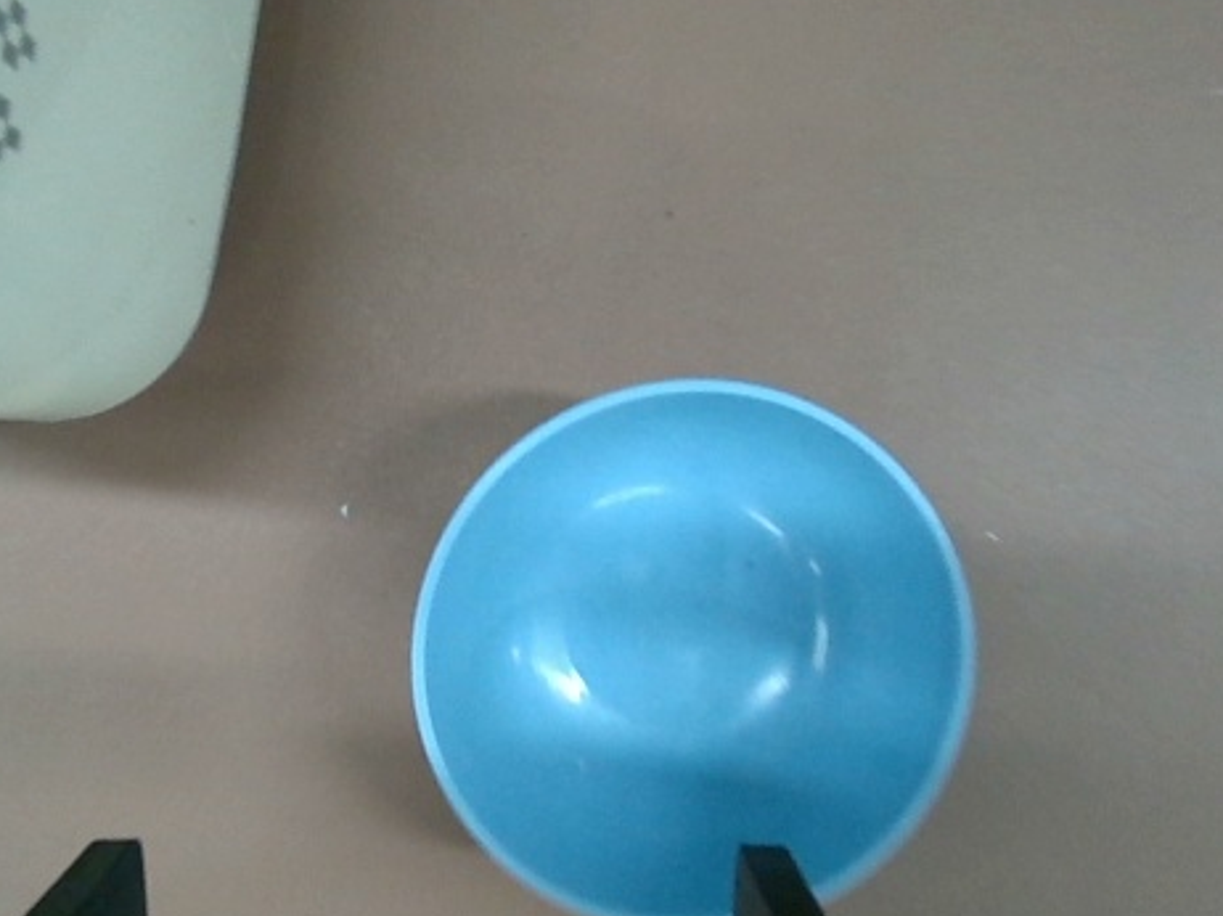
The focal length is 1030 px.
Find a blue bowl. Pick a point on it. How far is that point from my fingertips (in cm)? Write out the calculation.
Where the fingertips would meet: at (438, 907), depth ≈ 16.4 cm
Blue bowl: at (692, 628), depth ≈ 28.7 cm
Forward = object depth − fingertip depth = 28.7 − 16.4 = 12.3 cm
Right of the fingertips ≈ 6.3 cm
Down from the fingertips ≈ -3.2 cm
Distance = √(forward² + right² + down²) = √(12.3² + 6.3² + (-3.2)²) = 14.2 cm
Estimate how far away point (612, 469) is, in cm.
27.6
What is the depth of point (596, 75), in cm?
28.6
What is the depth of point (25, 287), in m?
0.167
